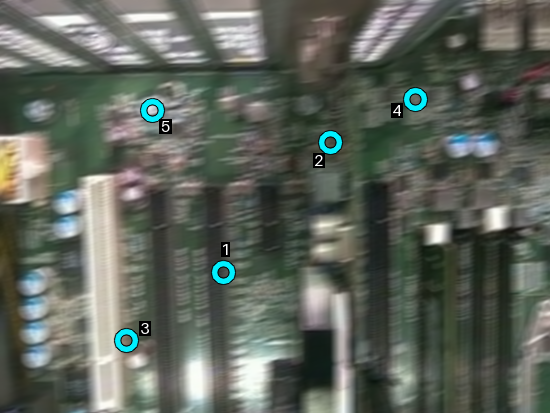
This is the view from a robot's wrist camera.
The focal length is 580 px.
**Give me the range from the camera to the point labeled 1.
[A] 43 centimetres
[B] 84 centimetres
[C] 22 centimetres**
C

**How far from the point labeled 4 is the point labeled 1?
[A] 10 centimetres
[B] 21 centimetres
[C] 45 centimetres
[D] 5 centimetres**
A

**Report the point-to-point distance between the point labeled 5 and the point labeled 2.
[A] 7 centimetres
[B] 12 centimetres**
A

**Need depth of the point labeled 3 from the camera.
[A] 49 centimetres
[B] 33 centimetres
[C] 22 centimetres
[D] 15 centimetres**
C

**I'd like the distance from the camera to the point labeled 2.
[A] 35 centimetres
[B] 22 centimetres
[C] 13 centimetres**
B

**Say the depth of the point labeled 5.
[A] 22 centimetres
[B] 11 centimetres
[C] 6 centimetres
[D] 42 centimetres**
A

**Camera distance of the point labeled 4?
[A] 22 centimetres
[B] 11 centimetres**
A

